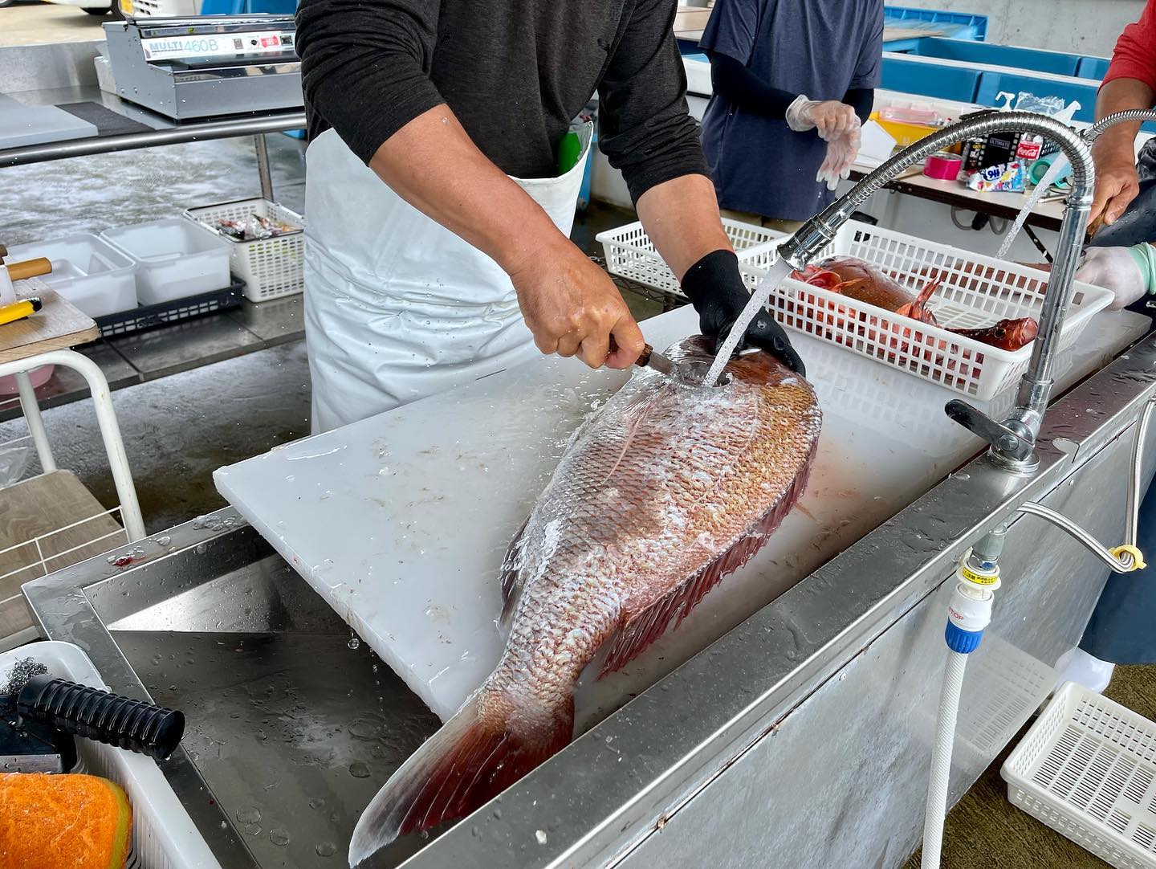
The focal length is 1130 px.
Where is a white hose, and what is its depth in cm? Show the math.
Position in the image: (1032, 202)
Endpoints: (997, 259), (1063, 155)
Size in pixels = √((1063 - 997)² + (259 - 155)²) = 123 px
Physical size ≈ 17.1 cm
Depth = focal length · physical size / size in pixels = 1130 · 17.1 / 123 = 157.1 cm
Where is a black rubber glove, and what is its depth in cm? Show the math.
Position in the image: (727, 307)
Endpoints: (691, 267), (803, 376)
Size in pixels = √((803 - 691)² + (376 - 267)²) = 156 px
Physical size ≈ 18.4 cm
Depth = focal length · physical size / size in pixels = 1130 · 18.4 / 156 = 133.3 cm
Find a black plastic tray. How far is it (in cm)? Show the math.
Position in the image: (171, 312)
Endpoints: (101, 328), (243, 293)
Size in pixels = √((243 - 101)² + (328 - 293)²) = 146 px
Physical size ≈ 30.3 cm
Depth = focal length · physical size / size in pixels = 1130 · 30.3 / 146 = 234.5 cm
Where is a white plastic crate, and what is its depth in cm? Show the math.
Position in the image: (951, 308)
Endpoints: (743, 277), (1080, 332)
Size in pixels = √((1080 - 743)² + (332 - 277)²) = 341 px
Physical size ≈ 45.6 cm
Depth = focal length · physical size / size in pixels = 1130 · 45.6 / 341 = 151.1 cm
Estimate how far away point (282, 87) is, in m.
2.18
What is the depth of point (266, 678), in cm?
111.1
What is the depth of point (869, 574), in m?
1.05
